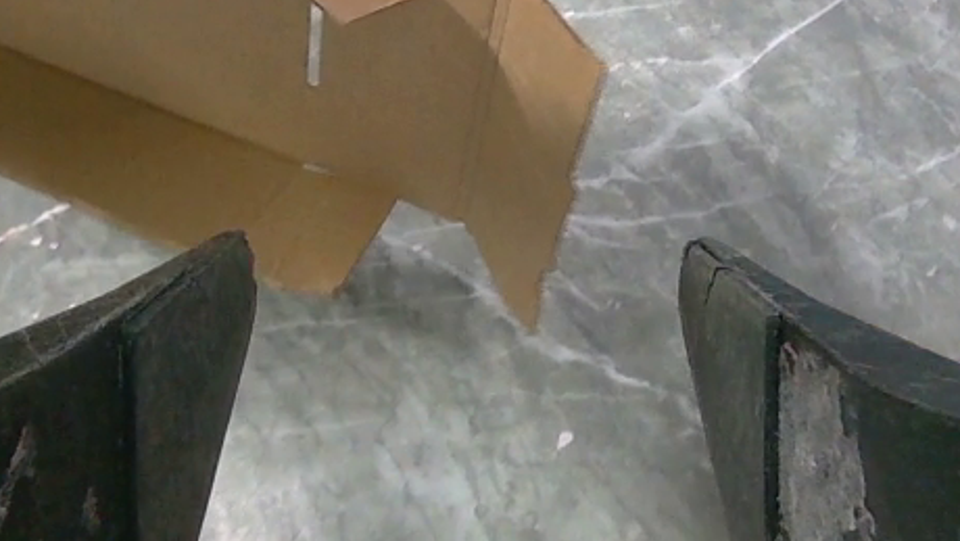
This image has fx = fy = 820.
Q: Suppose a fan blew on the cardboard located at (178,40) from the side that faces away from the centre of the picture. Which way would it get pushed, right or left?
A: right
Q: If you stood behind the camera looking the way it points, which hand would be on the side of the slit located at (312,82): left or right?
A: left
